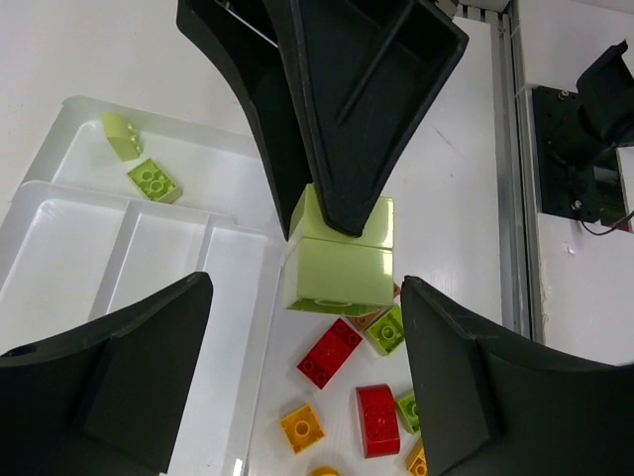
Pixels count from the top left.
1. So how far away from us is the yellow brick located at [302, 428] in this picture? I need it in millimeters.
approx. 348mm
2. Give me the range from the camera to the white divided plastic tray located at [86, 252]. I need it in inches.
approx. 15.4in
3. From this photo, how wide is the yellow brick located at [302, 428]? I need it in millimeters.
approx. 31mm
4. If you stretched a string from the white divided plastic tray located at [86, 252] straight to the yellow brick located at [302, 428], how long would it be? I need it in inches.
approx. 10.8in
